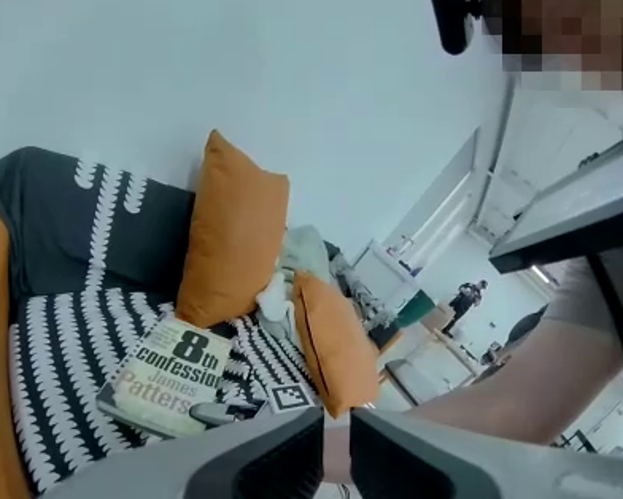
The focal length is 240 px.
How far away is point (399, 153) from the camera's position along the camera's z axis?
1355 mm

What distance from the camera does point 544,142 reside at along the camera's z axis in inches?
70.98

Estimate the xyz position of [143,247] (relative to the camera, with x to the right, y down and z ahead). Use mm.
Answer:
(-461, -20, 613)

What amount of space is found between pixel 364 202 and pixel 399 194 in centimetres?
42.9

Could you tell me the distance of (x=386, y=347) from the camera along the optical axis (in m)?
1.300

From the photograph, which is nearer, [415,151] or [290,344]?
[290,344]

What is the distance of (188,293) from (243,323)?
21.1cm

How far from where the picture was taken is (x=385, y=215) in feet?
5.776

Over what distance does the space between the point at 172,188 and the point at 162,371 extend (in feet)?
1.616

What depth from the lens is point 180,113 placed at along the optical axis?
22.38 inches

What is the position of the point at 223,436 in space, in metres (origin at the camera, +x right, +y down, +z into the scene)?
(-0.035, 0.066, 0.070)

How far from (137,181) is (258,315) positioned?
0.543 metres

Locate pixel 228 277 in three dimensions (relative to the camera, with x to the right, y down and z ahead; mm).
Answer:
(-234, 73, 664)

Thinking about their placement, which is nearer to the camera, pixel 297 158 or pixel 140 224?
pixel 140 224

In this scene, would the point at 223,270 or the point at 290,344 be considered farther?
the point at 290,344

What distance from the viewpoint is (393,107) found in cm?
106.4

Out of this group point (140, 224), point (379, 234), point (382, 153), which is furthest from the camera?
point (379, 234)

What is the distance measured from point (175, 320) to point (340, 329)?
52.5 cm

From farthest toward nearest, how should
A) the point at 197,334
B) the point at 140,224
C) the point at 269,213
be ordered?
the point at 269,213 > the point at 140,224 > the point at 197,334

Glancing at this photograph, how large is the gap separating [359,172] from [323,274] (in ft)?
1.917

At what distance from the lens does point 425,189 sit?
1.949 metres

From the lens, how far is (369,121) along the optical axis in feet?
3.394

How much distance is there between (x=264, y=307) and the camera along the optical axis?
79.6cm
